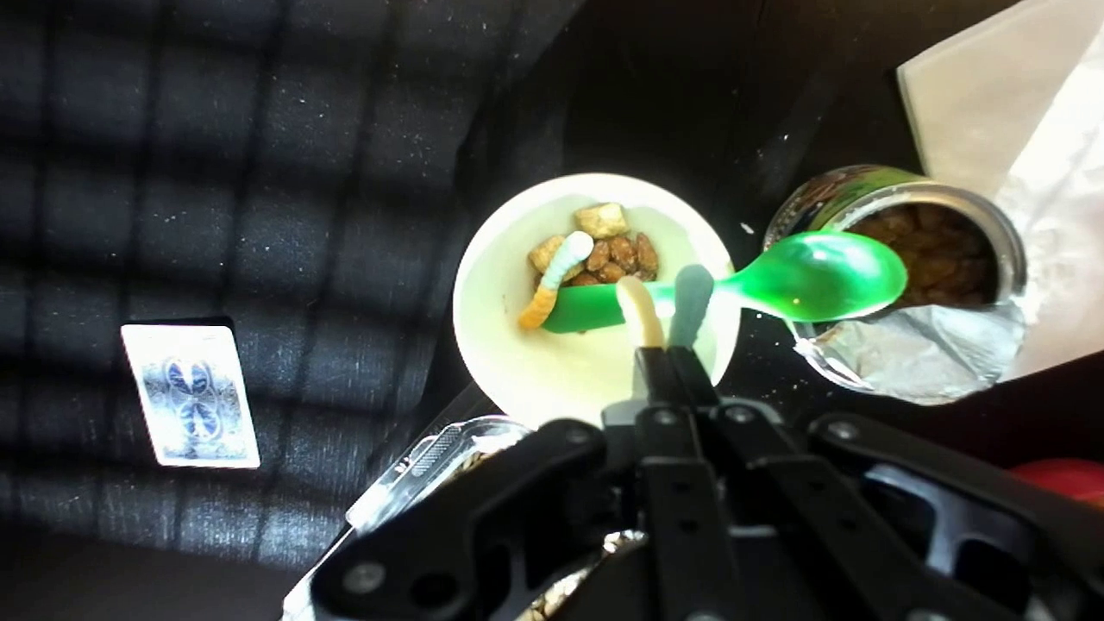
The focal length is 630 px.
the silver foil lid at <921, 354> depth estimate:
23.5 centimeters
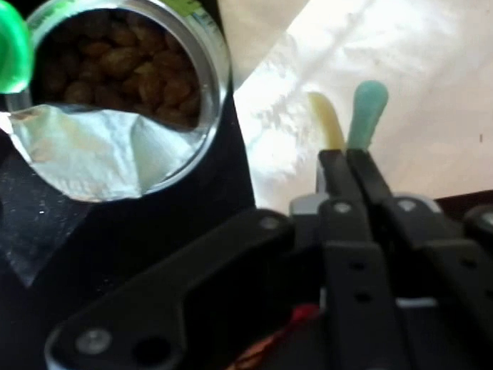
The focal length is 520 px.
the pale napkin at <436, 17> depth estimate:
25.6 centimeters
